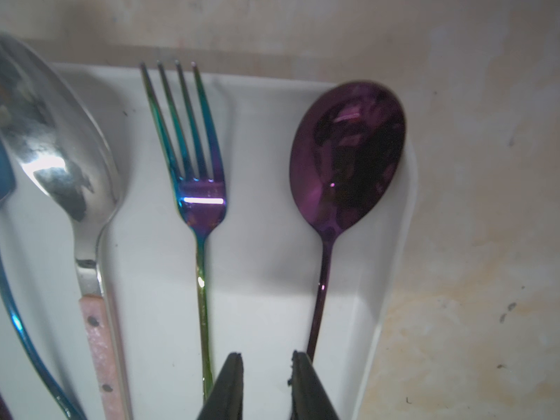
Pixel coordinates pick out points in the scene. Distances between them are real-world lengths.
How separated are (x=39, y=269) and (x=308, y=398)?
0.461ft

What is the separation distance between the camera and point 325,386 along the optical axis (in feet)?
0.439

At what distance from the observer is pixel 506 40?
8.7 cm

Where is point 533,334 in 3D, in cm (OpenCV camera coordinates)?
(13.1, 6.0, 12.5)

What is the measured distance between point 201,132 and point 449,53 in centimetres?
9.5

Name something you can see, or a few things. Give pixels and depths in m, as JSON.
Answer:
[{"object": "rainbow-tinted metal fork", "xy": [199, 203], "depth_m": 0.098}, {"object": "white plastic tray", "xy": [398, 261], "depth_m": 0.111}]

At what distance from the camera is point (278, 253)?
11.0 centimetres

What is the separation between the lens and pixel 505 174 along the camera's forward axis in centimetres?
10.0

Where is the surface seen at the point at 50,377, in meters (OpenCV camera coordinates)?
(-0.135, 0.092, 0.130)

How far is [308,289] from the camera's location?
4.55 inches

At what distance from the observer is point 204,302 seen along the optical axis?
0.380 feet

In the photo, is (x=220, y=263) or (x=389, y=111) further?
(x=220, y=263)

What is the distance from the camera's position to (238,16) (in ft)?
0.280

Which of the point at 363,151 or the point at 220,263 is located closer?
the point at 363,151

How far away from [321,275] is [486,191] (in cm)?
7.7

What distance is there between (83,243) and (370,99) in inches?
5.13

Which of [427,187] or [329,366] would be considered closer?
[427,187]

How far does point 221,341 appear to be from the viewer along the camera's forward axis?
4.98 inches
